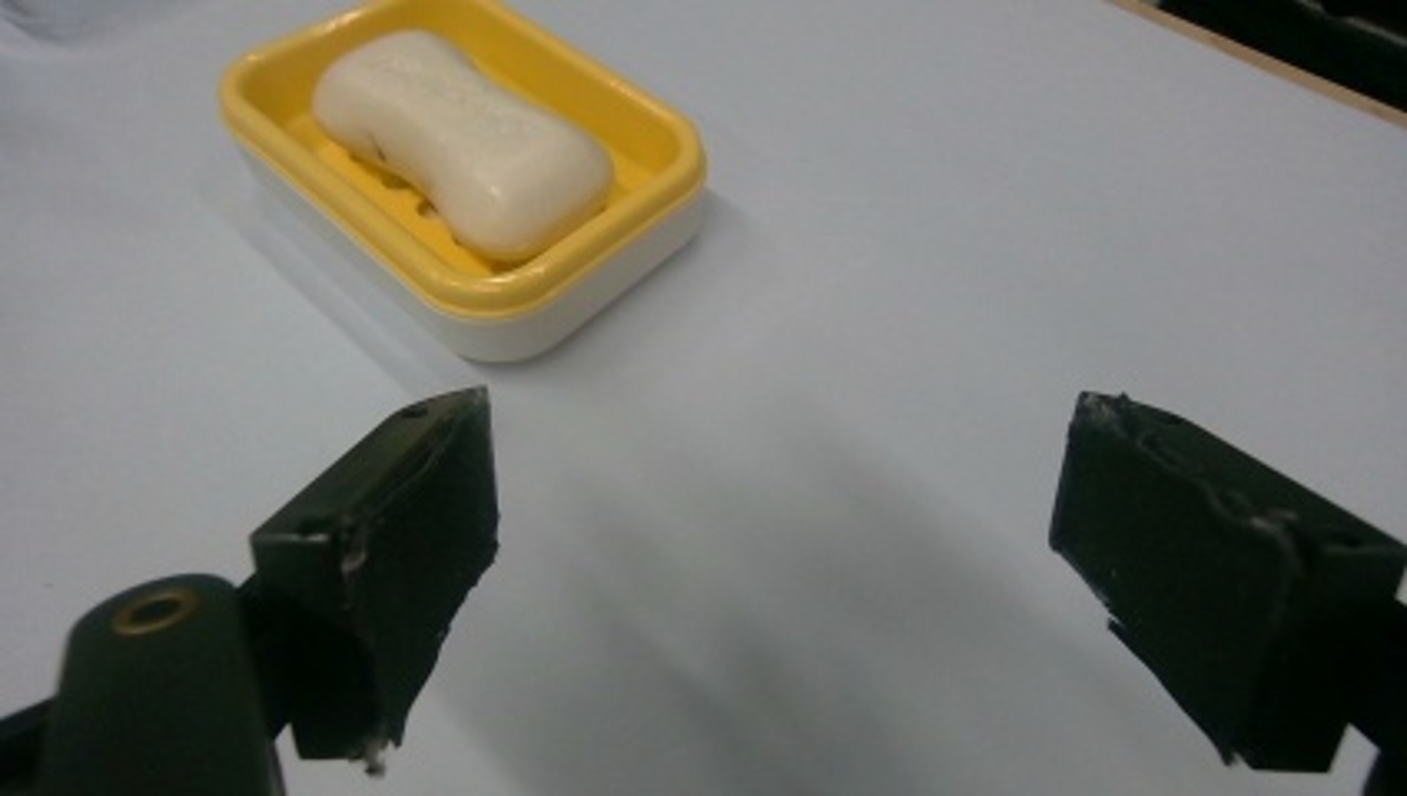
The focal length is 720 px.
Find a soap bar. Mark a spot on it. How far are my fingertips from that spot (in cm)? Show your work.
Where the fingertips would meet: at (758, 453), depth ≈ 11.2 cm
Soap bar: at (499, 160), depth ≈ 19.0 cm
Ahead = object depth - fingertip depth = 19.0 - 11.2 = 7.8 cm
Right of the fingertips ≈ -6.2 cm
Down from the fingertips ≈ -7.1 cm
Straight-line distance = √(ahead² + right² + down²) = √(7.8² + (-6.2)² + (-7.1)²) = 12.2 cm
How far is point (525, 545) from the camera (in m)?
0.176
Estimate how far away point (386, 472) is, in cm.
6.5
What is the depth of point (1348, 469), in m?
0.208
